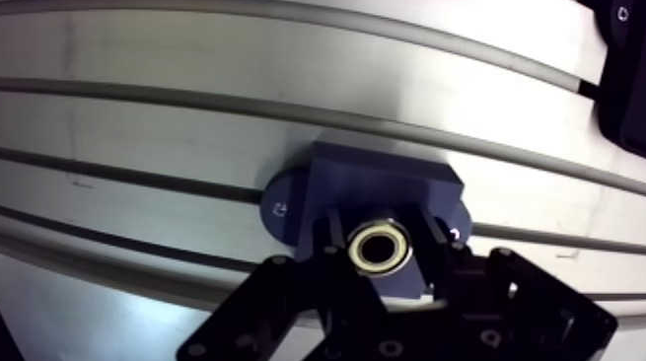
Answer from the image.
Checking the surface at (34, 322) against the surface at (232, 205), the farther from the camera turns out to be the surface at (34, 322).
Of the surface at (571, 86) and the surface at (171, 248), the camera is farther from the surface at (171, 248).
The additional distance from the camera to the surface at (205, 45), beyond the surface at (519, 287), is five centimetres.
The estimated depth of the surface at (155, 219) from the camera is twenty-one centimetres.
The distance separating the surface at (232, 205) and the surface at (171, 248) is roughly six centimetres.
